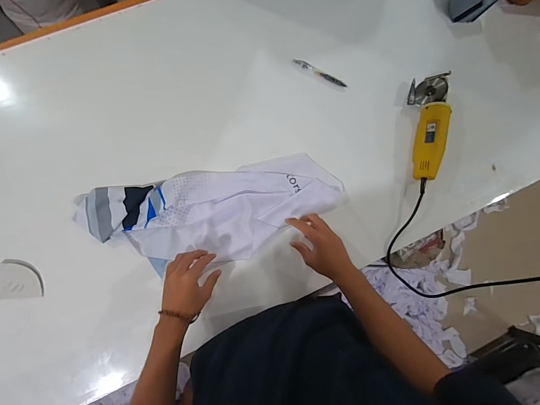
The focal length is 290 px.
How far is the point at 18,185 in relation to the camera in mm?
655

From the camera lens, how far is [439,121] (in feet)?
2.095

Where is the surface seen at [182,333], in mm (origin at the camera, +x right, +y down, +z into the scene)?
(-147, 221, 472)

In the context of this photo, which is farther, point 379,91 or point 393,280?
point 393,280

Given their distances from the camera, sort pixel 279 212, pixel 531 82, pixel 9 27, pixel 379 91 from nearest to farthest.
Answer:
pixel 279 212, pixel 379 91, pixel 531 82, pixel 9 27

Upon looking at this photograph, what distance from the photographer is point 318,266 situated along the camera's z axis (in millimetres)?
555

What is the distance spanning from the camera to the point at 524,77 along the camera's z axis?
783 mm

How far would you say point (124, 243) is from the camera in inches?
23.49

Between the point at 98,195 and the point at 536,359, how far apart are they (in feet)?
6.047

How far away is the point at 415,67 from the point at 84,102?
0.798 metres

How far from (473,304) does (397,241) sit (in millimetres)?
1115

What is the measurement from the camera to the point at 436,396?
0.326 meters

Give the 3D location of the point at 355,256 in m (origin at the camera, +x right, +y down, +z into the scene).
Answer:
(0.192, 0.121, 0.643)

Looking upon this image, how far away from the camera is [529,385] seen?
46.69 inches

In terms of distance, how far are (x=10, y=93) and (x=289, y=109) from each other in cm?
63.2

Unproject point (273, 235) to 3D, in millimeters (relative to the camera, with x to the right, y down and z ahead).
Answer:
(7, 75, 629)

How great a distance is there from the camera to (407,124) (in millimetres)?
700

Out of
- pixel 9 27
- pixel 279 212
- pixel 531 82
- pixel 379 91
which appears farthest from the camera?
pixel 9 27

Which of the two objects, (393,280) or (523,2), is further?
(393,280)

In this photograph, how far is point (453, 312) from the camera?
1398mm

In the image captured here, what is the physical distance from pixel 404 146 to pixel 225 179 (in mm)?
429

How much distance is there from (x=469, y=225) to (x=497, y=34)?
39.14 inches

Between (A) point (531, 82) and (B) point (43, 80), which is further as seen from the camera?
(A) point (531, 82)
